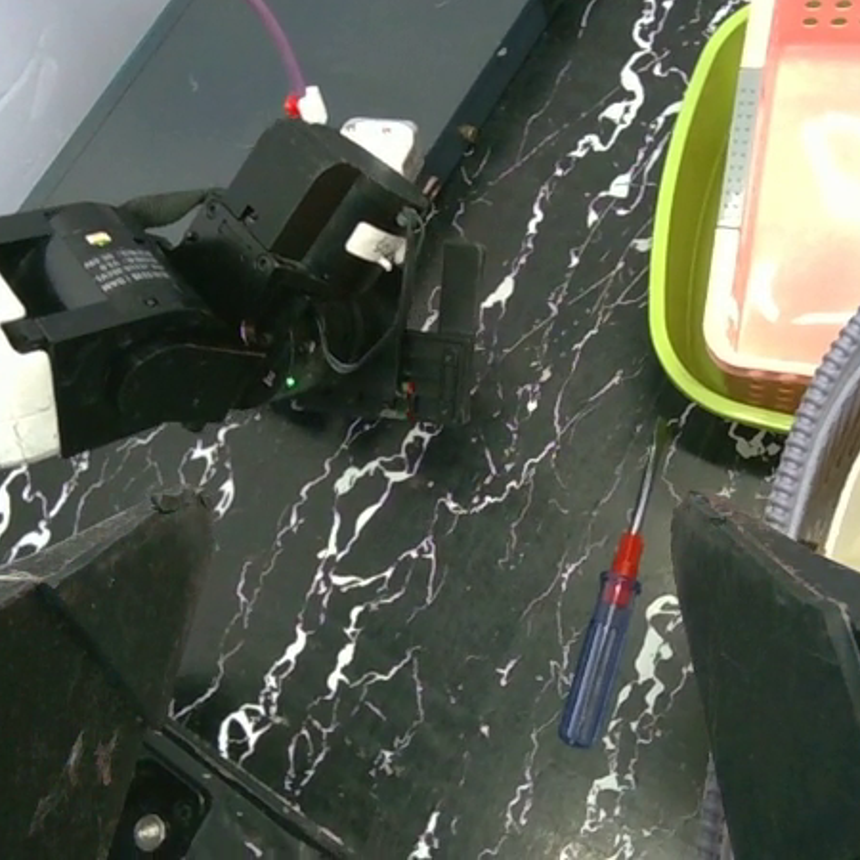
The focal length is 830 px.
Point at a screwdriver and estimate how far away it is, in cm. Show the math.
Location: (585, 711)
Edges: (577, 745), (663, 420)
Size in the image = sqrt((663 - 577)**2 + (745 - 420)**2) = 336 px
Actual size ~ 19.5 cm
Distance from the camera = focal length * actual size / size in the image = 830 * 19.5 / 336 = 48.2 cm
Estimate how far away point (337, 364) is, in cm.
37.0
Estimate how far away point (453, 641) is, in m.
0.498
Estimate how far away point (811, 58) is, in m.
0.464
